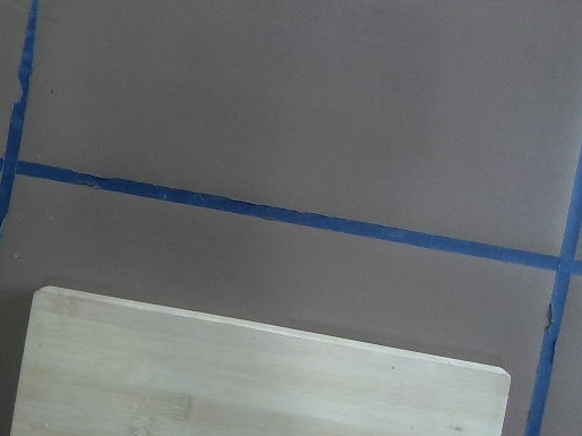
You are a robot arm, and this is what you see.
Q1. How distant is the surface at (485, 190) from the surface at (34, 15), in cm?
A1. 34.6 cm

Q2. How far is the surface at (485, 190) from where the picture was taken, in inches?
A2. 14.7 in

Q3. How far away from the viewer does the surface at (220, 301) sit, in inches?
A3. 14.8 in

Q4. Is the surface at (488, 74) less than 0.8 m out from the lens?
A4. yes

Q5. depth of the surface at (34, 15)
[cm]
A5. 37.0 cm

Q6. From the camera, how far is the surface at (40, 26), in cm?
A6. 37.1 cm

